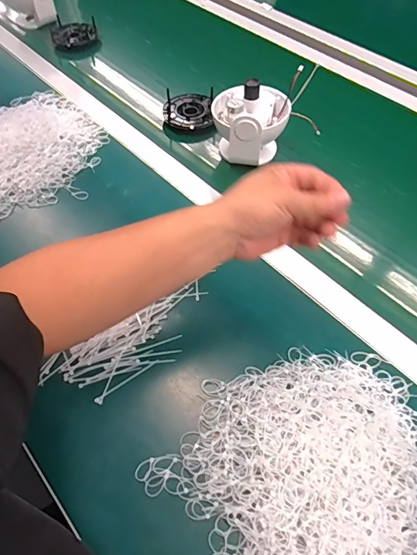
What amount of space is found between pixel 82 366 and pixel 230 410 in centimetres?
17.2

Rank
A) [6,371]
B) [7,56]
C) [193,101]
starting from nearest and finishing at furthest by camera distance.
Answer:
[6,371] → [193,101] → [7,56]

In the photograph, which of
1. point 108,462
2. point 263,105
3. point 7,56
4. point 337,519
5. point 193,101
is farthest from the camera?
point 7,56

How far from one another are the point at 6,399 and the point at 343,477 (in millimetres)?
287

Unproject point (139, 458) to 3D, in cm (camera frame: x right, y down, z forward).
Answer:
(-6.8, 17.9, 39.9)

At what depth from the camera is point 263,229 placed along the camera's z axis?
374 mm

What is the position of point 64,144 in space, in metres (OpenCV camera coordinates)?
(-0.238, -0.220, 0.666)

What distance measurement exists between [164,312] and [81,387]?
12.6cm

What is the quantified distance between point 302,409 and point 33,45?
3.296 ft

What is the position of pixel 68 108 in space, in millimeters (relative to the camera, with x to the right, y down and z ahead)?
(-254, -307, 730)

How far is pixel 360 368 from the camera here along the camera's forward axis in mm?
430

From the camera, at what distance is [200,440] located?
40.2 cm

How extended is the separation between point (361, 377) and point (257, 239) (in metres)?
0.187

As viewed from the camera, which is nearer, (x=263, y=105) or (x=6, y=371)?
(x=6, y=371)

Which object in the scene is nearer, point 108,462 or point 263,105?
point 108,462

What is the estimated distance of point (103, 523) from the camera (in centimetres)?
36.7

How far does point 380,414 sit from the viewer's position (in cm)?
40.0

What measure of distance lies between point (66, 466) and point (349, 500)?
0.867 feet

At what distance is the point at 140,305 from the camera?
1.266ft

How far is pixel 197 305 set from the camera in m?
0.497

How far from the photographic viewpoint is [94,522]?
368 mm

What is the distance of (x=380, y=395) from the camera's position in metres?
0.416

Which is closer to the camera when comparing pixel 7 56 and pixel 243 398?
pixel 243 398
